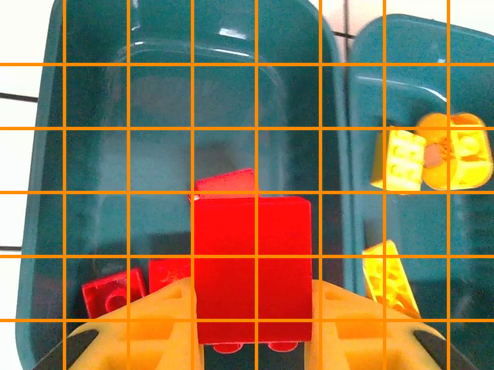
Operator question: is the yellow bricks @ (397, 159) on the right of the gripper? Yep.
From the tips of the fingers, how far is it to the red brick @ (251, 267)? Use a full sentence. The gap between the jaw tips and the red brick @ (251, 267) is about 28 mm.
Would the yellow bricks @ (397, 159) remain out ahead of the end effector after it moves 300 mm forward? Nope.
